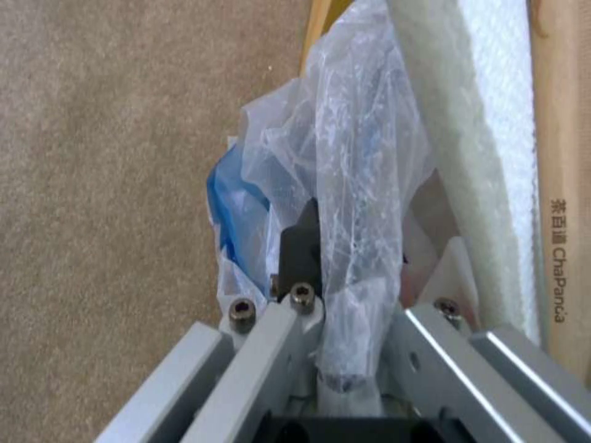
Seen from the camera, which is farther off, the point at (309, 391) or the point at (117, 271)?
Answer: The point at (117, 271)
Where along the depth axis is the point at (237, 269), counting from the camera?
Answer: 151 mm
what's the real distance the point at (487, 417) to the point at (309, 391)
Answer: 47 mm
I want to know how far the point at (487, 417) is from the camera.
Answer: 62 mm
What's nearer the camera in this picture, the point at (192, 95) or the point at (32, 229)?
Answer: The point at (32, 229)
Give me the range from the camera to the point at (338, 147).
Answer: 103 mm
